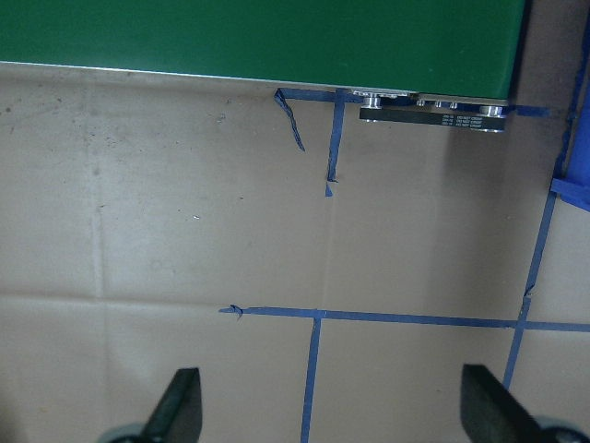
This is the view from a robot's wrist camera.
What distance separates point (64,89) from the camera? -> About 42.1 centimeters.
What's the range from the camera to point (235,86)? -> About 42.3 centimeters.
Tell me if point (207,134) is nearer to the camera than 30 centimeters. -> Nope.
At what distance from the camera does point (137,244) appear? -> About 46.6 centimeters.
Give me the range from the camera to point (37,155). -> About 43.7 centimeters.
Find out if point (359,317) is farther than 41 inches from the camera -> Nope.
